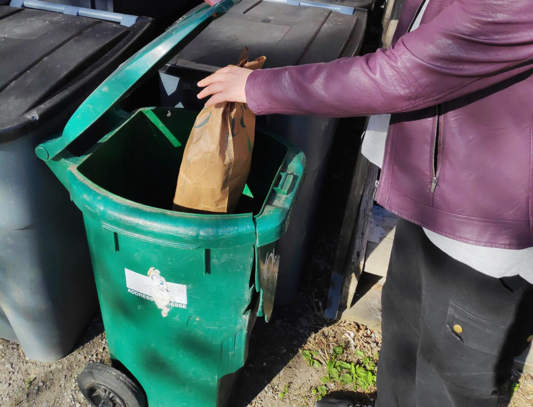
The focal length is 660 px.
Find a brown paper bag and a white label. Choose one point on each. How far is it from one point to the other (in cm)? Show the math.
Brown paper bag: pixel (217, 155), depth ~ 142.7 cm
White label: pixel (156, 289), depth ~ 146.3 cm
Offset in the image plane ~ 32.4 cm
Depth offset = 146.3 - 142.7 = 3.6 cm
Total distance = sqrt(offset in the image plane**2 + depth offset**2) = sqrt(32.4**2 + 3.6**2) = 32.6 cm
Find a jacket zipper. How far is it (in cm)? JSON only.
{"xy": [435, 151], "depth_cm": 125.3}
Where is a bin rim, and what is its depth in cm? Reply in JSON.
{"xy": [158, 219], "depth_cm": 133.0}
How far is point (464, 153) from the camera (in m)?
1.217
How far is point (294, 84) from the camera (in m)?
1.243
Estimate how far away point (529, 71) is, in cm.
114.8
